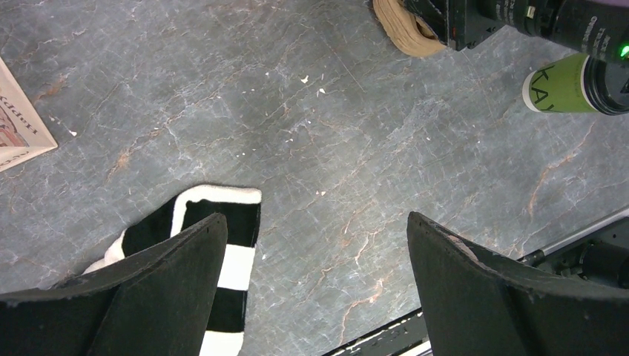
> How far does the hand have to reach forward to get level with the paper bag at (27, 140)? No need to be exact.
0.14 meters.
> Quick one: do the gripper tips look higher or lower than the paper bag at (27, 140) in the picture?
Lower.
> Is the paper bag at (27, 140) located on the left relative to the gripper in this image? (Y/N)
Y.
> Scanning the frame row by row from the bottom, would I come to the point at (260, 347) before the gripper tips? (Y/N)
Y.
